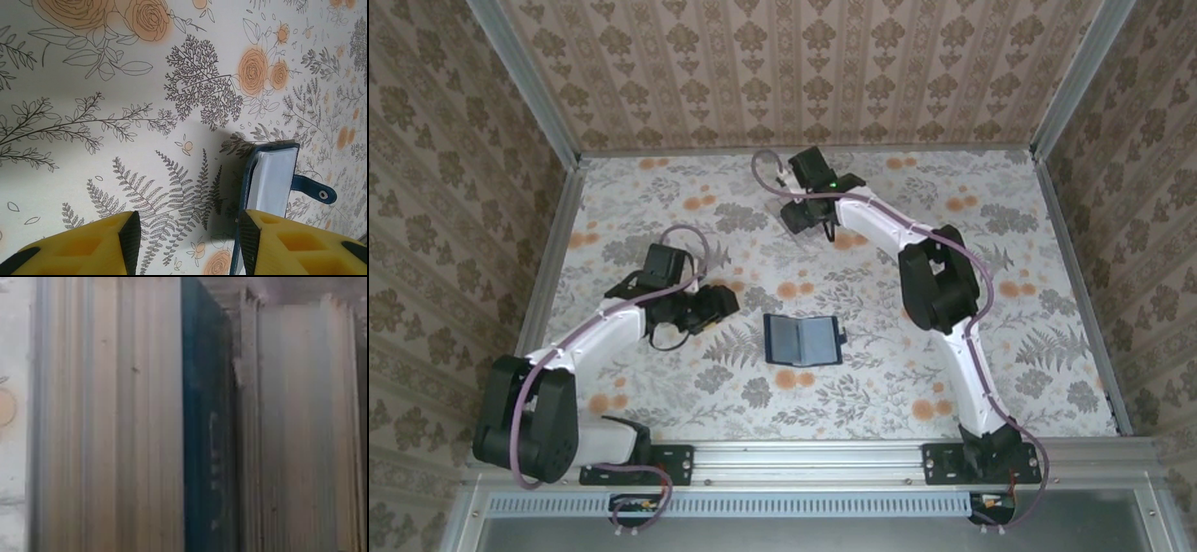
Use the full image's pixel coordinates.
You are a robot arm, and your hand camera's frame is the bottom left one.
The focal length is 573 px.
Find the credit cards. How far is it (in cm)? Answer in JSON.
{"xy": [141, 486], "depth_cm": 8.3}
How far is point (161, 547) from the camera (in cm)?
8.1
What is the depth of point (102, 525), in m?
0.081
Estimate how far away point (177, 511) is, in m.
0.082
